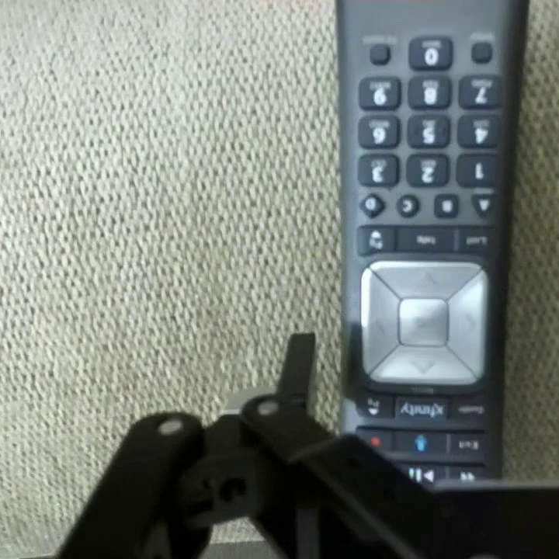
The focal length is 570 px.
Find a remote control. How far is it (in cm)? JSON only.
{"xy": [424, 326], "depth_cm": 15.3}
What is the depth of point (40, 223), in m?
0.180
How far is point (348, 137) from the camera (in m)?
0.149
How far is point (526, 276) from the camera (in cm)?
17.2
